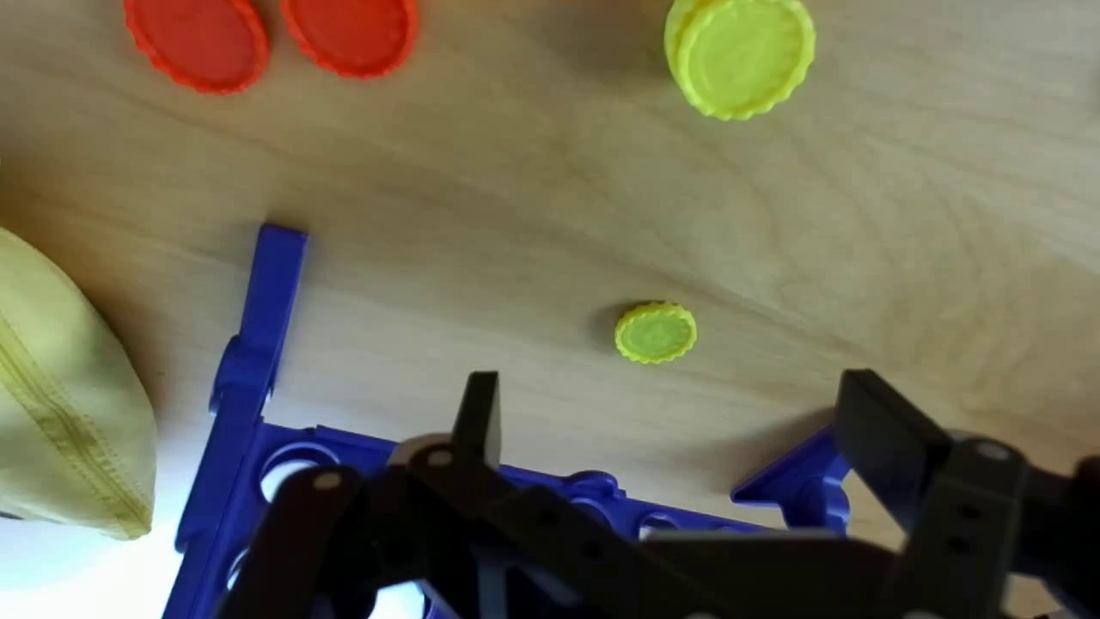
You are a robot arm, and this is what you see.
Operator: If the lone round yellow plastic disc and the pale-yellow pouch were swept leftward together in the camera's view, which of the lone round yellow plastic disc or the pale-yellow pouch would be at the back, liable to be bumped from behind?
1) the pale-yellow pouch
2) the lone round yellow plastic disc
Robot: 2) the lone round yellow plastic disc
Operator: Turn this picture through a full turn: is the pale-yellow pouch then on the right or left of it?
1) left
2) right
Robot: 1) left
